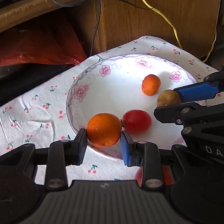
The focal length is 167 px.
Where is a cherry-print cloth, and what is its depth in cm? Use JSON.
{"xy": [18, 109], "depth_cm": 23.8}
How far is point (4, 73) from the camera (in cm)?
32.3
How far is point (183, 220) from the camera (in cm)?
3.6
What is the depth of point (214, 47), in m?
0.538
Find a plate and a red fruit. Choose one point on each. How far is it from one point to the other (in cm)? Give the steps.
Plate: at (78, 82), depth ≈ 23.4 cm
Red fruit: at (137, 121), depth ≈ 18.1 cm
Difference across the image ≈ 8.6 cm
Depth difference = 23.4 - 18.1 = 5.3 cm
Distance = sqrt(difference across the image^2 + depth difference^2) = sqrt(8.6^2 + 5.3^2) = 10.1 cm
